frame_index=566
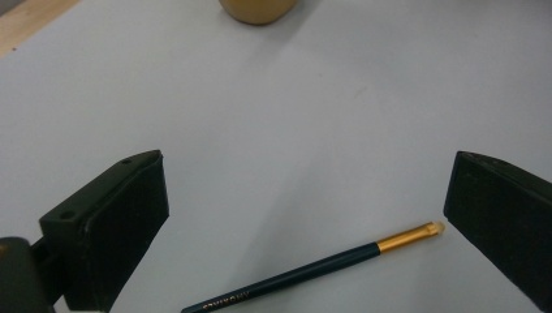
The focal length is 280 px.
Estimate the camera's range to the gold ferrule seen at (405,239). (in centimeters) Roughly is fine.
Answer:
The depth is 15cm.
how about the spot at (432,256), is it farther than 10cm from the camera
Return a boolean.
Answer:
true
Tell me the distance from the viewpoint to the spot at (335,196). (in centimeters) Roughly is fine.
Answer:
Around 17cm.
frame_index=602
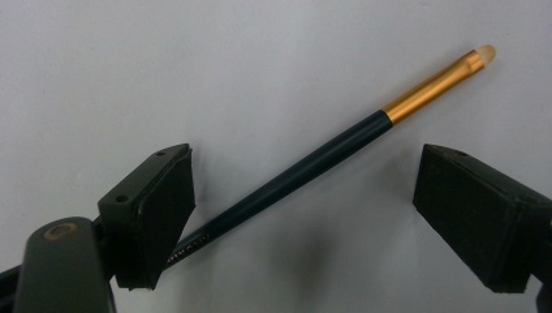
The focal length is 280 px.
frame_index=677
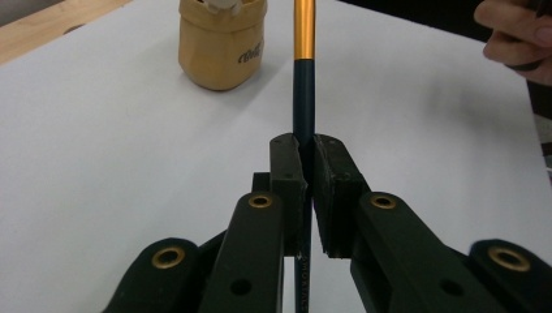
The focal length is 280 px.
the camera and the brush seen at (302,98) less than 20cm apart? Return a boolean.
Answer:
true
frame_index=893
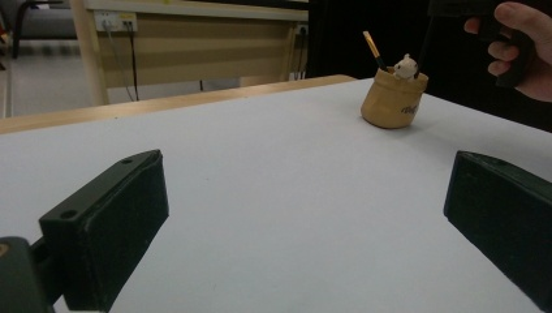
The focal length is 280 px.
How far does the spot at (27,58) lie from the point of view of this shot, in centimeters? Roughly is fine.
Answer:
That's 274cm.
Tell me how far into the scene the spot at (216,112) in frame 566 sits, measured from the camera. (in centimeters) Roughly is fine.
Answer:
That's 21cm.
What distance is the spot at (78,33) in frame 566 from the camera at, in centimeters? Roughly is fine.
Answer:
Around 26cm.
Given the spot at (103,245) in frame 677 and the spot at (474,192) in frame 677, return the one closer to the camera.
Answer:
I'd say the spot at (103,245) in frame 677.
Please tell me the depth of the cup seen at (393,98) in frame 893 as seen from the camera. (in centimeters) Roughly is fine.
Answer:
Around 40cm.
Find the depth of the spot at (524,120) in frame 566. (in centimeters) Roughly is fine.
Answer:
Roughly 19cm from the viewpoint.
